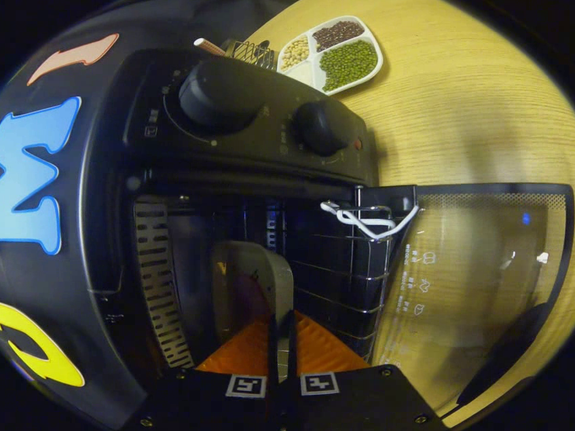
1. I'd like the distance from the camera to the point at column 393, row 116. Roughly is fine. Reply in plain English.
The depth is 164 mm.
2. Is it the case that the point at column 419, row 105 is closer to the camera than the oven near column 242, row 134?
no
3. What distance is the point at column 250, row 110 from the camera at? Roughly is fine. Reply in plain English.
Depth: 79 mm.
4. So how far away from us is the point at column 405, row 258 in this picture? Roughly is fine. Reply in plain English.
Close to 164 mm.
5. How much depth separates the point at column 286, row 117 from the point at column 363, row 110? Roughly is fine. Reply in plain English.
Just about 83 mm.
